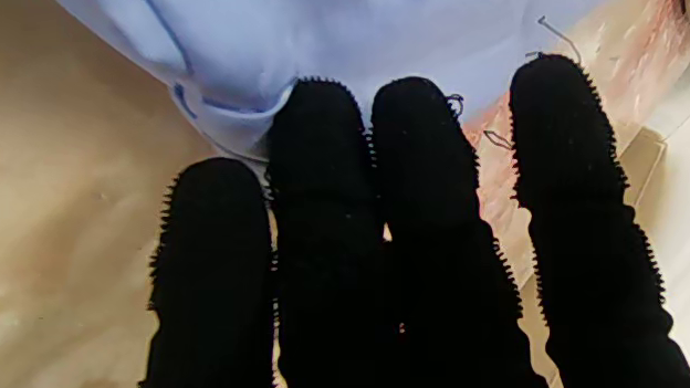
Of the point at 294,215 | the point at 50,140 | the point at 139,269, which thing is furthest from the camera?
the point at 139,269

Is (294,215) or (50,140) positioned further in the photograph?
(50,140)

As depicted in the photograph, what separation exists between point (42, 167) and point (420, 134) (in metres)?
0.084

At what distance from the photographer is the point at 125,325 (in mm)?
184

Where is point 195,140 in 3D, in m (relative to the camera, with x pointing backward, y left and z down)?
(-0.168, 0.037, -0.014)

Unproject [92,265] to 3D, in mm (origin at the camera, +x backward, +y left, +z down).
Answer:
(-165, 59, 17)

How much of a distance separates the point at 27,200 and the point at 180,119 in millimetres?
37

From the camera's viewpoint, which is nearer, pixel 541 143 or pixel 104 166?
pixel 541 143

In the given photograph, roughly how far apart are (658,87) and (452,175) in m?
0.482

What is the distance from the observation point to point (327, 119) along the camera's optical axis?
10.9cm

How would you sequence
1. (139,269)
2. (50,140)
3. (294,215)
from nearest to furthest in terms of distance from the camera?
(294,215) < (50,140) < (139,269)

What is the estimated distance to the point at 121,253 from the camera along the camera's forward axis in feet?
0.557

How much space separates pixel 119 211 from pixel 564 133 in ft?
0.365

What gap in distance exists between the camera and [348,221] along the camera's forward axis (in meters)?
0.099

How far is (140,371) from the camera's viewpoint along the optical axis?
0.197 m

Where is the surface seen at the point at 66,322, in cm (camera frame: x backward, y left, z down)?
(-16.8, 6.6, 3.1)

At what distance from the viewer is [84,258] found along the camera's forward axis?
16.2 cm

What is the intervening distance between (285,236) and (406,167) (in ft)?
0.073

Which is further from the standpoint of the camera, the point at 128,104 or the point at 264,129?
the point at 128,104

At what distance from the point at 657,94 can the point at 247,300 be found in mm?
517

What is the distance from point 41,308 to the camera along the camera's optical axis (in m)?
0.161

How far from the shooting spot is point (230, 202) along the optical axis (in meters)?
0.105

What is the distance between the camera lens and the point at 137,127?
0.154 meters
